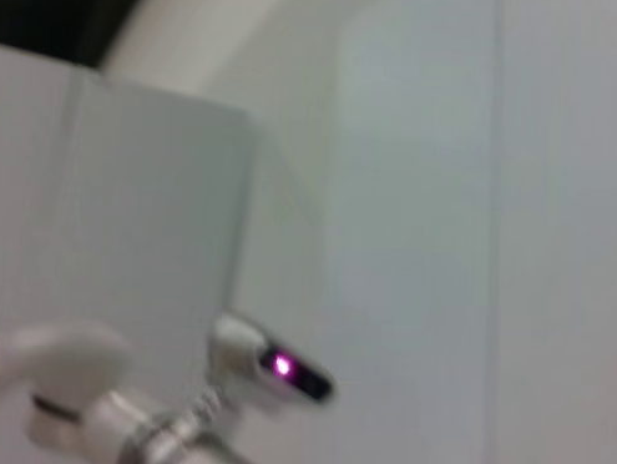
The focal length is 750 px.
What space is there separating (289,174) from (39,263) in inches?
18.09

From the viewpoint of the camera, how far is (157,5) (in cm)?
261.1

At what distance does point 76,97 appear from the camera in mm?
1448

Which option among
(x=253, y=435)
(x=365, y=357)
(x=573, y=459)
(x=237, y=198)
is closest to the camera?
(x=573, y=459)

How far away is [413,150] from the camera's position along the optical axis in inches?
37.83

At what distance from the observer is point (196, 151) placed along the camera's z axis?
1.480 metres

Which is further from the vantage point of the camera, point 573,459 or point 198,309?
point 198,309

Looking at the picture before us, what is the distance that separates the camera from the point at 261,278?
1.319m

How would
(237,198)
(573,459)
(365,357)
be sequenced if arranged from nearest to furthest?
(573,459) → (365,357) → (237,198)

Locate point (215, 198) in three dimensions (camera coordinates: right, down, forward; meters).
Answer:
(-0.180, -0.064, 1.463)

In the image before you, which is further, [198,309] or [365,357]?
[198,309]

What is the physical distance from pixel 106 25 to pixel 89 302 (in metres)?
2.074

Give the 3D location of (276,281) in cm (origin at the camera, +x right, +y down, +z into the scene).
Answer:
(-5.4, 8.2, 126.2)

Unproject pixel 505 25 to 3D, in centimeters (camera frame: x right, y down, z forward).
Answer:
(22.4, -23.5, 84.6)

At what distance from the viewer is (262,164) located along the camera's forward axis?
4.715 feet

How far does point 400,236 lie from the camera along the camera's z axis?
0.945 m

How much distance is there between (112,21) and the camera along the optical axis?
122.32 inches

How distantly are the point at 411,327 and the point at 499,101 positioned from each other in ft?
0.912

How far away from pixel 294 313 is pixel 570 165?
0.567m

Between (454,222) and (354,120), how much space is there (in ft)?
1.086

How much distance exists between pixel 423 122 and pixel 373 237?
0.547ft

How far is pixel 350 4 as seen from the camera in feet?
4.050

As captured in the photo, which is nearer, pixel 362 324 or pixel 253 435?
pixel 362 324
